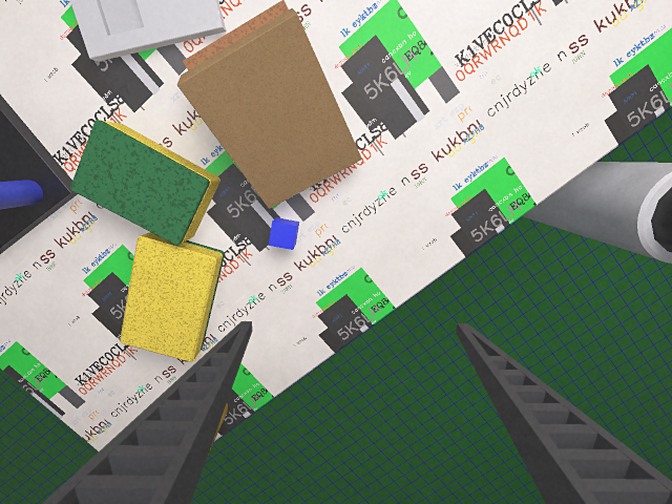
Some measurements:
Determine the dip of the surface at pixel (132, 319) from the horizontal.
0°
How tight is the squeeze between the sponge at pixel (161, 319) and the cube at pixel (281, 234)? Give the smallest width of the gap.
1.9 inches
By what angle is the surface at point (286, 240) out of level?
0°
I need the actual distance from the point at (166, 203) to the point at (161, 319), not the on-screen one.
4.4 inches
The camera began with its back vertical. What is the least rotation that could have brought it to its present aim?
75°
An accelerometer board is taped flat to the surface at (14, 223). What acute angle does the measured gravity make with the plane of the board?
90°
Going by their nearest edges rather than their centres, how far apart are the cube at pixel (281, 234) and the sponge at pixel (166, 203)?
2.3 inches
